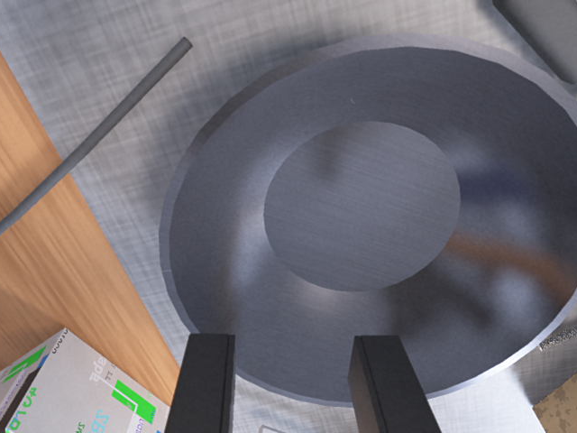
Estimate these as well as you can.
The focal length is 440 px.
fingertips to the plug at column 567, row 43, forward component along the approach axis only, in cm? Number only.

4.8

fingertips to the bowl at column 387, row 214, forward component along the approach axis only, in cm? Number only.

5.8

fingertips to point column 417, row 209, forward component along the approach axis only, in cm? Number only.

5.8

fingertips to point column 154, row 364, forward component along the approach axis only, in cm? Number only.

6.9

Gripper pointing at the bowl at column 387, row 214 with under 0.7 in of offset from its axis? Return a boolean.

False

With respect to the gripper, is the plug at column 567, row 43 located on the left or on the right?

right

